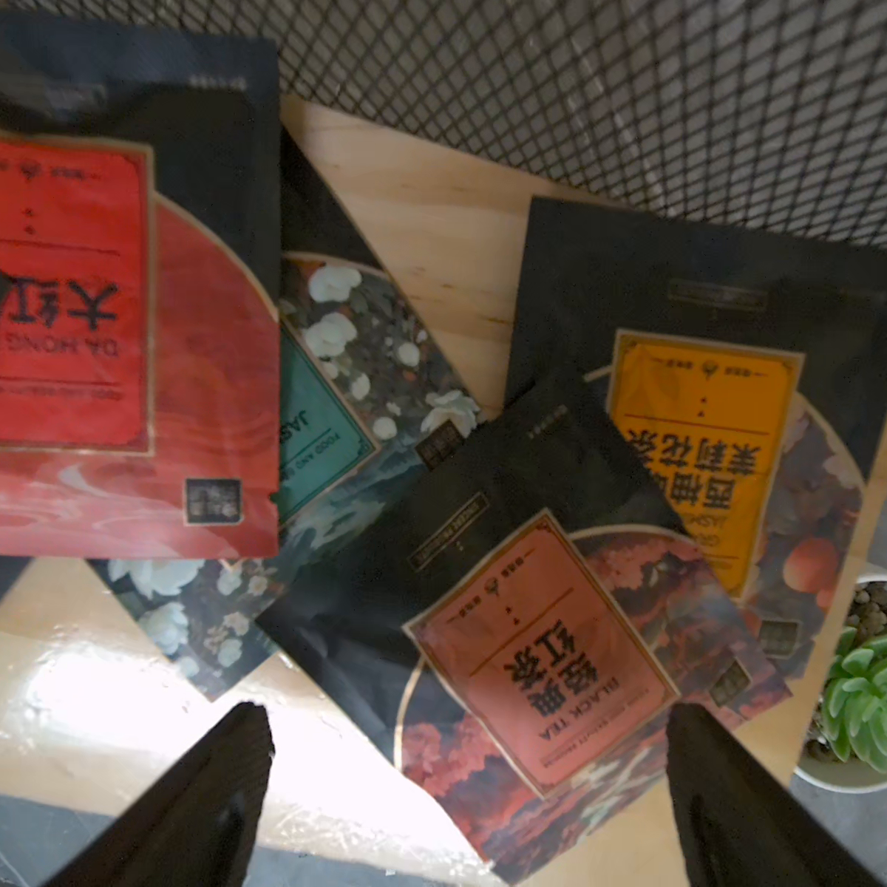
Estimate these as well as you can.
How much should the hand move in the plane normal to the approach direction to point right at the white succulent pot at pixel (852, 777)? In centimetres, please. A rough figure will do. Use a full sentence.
In the gripper frame, pointing the fingers straight at the white succulent pot at pixel (852, 777) calls for a shift of 17 centimetres right and 13 centimetres down.

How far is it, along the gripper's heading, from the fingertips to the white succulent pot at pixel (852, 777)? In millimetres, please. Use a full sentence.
In the pointing direction, the distance still to close between the jaws and the white succulent pot at pixel (852, 777) is 74 millimetres.

